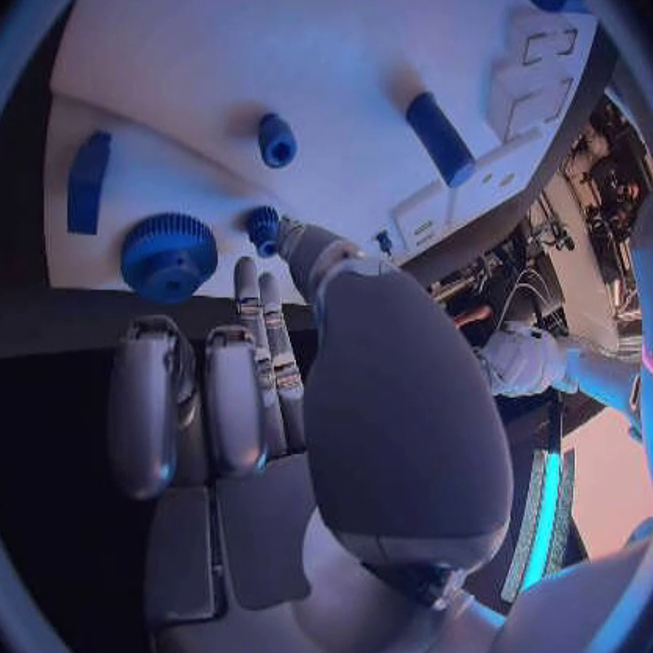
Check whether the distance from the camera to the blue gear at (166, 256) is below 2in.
no
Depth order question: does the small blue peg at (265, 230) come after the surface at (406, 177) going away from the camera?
no
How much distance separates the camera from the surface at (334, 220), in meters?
0.160m
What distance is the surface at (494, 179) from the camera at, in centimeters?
16.9cm
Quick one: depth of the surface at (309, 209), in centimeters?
13.5cm
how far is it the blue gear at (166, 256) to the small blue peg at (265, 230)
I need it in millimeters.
58mm
